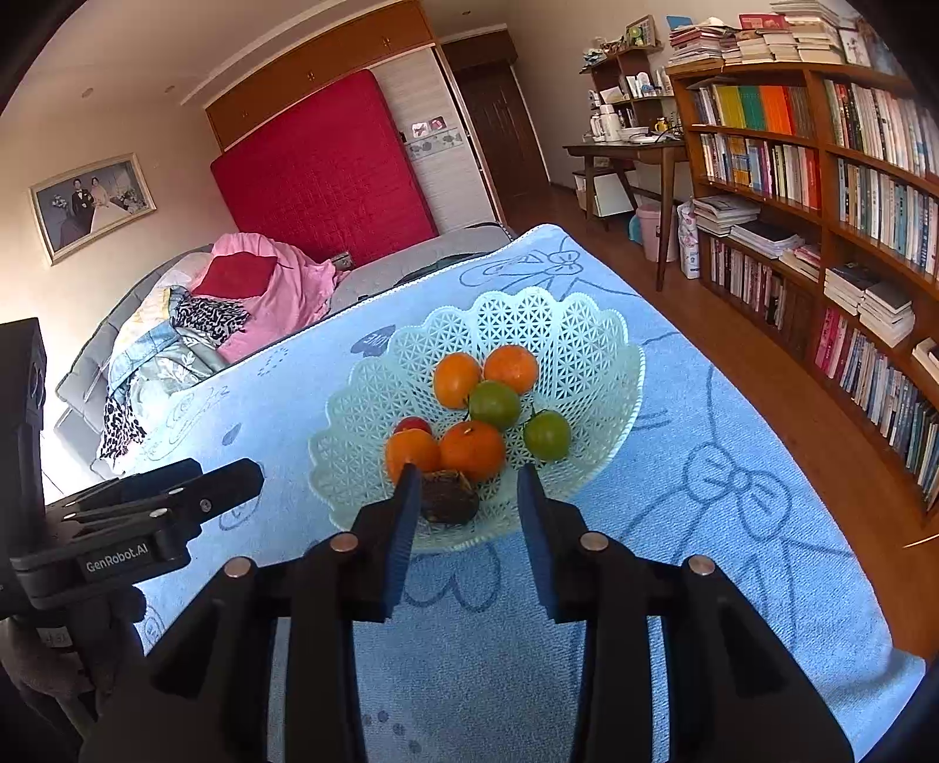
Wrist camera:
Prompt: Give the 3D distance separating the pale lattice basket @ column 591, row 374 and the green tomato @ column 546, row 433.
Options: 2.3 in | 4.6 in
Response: 2.3 in

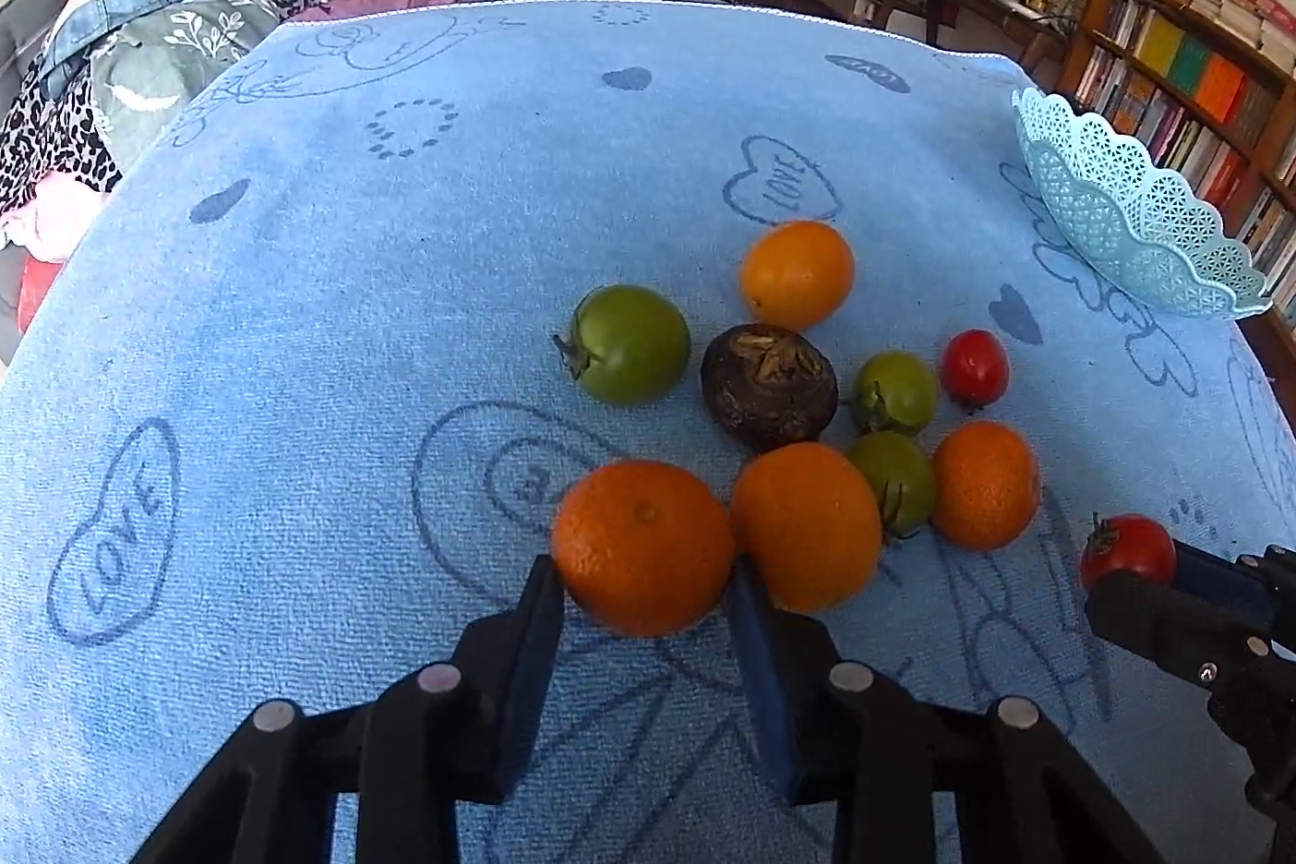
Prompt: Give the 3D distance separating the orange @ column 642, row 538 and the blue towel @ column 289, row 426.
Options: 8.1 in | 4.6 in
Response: 4.6 in

